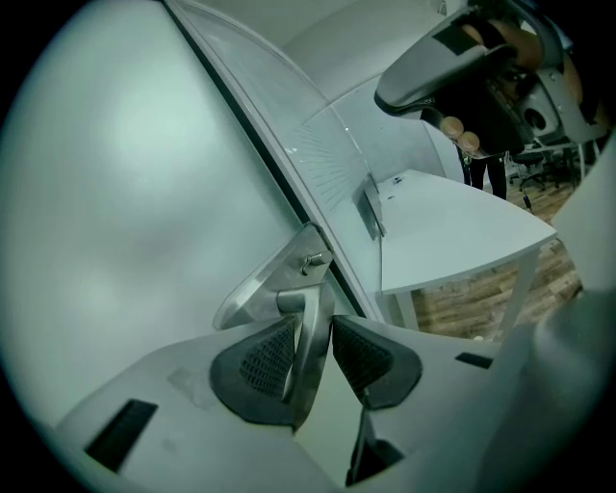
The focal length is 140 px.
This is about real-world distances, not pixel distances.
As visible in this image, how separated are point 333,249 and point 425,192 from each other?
3.561 ft

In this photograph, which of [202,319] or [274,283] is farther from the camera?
[274,283]

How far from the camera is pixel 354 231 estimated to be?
476 millimetres

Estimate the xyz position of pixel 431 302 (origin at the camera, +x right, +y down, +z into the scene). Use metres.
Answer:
(0.913, 0.442, 0.876)

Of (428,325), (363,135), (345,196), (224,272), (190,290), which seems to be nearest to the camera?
(190,290)

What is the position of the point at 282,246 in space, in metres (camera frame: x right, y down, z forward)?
(-0.039, 0.002, 0.197)

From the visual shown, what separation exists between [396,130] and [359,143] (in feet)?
2.083

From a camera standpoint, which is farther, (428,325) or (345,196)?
(428,325)

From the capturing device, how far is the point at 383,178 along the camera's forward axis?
86.89 inches

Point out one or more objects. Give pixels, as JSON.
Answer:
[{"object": "lever handle", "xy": [309, 350]}]

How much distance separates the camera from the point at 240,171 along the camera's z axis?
0.170 metres

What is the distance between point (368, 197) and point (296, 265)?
51.4 cm

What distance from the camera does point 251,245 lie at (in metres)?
0.159

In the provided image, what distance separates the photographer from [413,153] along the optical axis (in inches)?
70.95

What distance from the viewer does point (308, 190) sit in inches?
8.82

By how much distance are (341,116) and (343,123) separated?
0.506 feet

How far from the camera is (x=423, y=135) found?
1.586 metres

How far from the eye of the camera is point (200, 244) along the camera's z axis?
0.372 ft
